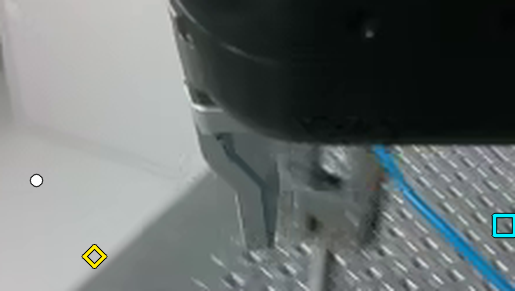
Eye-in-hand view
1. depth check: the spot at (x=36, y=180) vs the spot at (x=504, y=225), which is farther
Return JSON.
{"result": "spot at (x=36, y=180)"}
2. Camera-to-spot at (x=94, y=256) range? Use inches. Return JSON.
{"result_in": 55.5}
